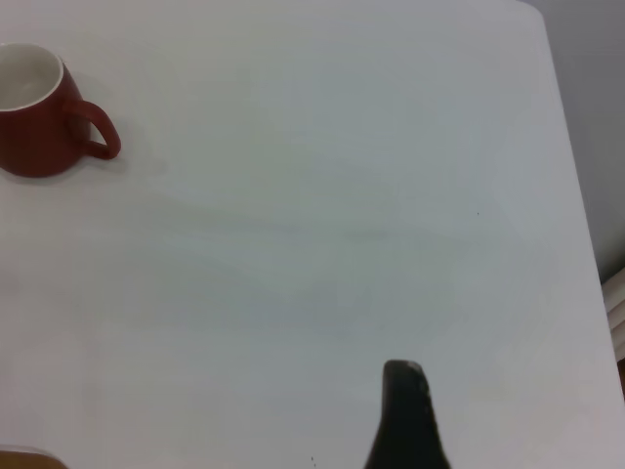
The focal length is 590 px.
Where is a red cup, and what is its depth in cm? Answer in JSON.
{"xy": [45, 111], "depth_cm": 48.0}
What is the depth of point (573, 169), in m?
0.604
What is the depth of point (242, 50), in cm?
64.8
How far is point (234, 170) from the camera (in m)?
0.569
